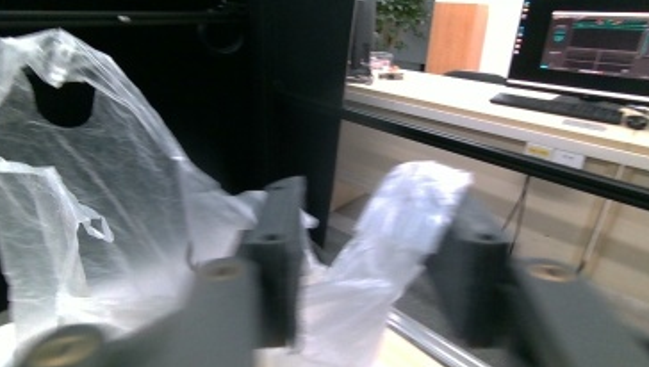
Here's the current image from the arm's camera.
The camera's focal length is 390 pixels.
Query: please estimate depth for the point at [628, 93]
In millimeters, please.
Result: About 1386 millimeters
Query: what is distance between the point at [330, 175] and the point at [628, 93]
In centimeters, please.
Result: About 112.8 centimeters
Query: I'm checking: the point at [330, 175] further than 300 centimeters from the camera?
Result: No
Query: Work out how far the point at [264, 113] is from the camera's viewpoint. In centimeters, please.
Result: About 153.7 centimeters
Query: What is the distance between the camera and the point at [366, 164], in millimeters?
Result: About 1802 millimeters
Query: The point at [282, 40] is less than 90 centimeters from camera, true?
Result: No
